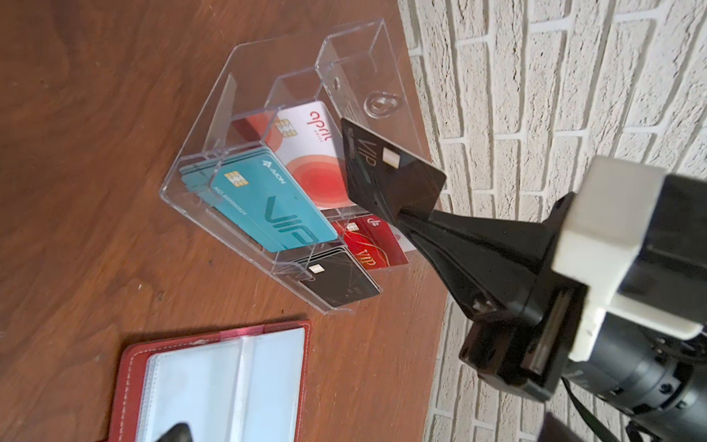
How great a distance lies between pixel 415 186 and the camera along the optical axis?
0.18 meters

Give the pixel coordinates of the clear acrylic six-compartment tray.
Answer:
[201, 145]

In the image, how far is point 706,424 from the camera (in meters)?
0.16

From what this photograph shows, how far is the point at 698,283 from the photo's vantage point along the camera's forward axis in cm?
8.7

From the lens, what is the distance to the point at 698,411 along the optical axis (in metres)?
0.16

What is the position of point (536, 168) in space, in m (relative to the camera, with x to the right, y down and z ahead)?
(0.340, -0.088, 0.637)

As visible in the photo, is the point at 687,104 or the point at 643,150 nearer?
the point at 687,104

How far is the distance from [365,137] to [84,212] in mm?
126

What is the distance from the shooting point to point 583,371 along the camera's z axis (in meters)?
0.17

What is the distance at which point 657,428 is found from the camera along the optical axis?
0.563ft

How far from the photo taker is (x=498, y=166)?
65.8 centimetres

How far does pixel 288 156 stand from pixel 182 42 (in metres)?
0.08

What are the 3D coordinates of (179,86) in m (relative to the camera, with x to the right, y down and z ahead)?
(-0.091, -0.066, 0.191)

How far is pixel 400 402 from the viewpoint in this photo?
57.3cm

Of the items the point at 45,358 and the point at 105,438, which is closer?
the point at 45,358

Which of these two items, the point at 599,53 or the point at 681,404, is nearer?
the point at 681,404

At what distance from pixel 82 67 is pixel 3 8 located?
2.6 cm

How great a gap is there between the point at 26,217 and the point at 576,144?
66.7 centimetres
